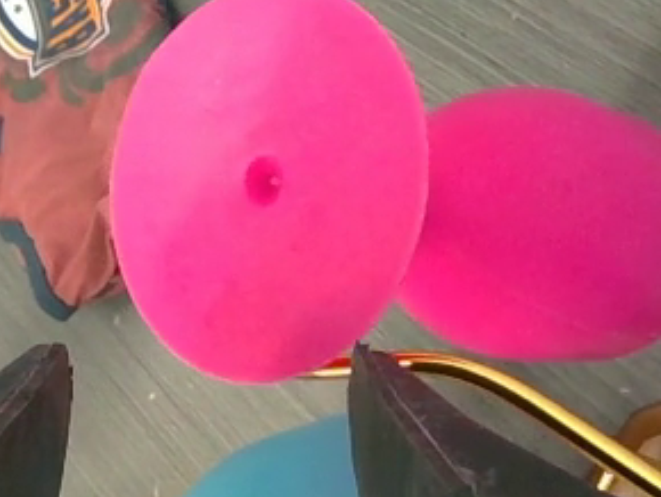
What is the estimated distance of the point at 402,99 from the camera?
0.149 meters

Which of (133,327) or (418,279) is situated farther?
(133,327)

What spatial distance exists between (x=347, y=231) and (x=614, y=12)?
283 mm

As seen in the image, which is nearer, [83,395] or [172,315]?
[172,315]

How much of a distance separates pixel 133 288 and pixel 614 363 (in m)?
0.266

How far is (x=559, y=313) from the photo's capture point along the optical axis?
23.9 centimetres

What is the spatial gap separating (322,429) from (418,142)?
0.174 m

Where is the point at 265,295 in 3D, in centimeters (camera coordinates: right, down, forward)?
(-1.2, 0.9, 16.5)

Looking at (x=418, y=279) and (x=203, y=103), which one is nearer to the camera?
(x=203, y=103)

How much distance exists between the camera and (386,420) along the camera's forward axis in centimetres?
11.5

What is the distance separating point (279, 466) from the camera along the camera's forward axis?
0.274 m

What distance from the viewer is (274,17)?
0.165m

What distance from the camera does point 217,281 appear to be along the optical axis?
17.0cm

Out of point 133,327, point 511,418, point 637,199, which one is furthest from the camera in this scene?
point 133,327

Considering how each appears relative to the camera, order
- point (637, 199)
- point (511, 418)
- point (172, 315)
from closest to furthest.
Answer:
point (172, 315), point (637, 199), point (511, 418)

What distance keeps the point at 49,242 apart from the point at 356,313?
1.387 feet

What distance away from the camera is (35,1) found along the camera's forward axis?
0.572 meters

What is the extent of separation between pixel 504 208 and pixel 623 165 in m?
0.041

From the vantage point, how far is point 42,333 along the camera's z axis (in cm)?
60.9

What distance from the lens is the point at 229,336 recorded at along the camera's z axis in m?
0.168

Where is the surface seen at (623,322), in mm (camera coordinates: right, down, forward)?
(79, 20, 254)

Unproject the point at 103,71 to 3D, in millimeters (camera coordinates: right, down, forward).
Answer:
(-133, -104, 514)

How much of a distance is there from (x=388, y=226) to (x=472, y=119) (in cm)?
9.1
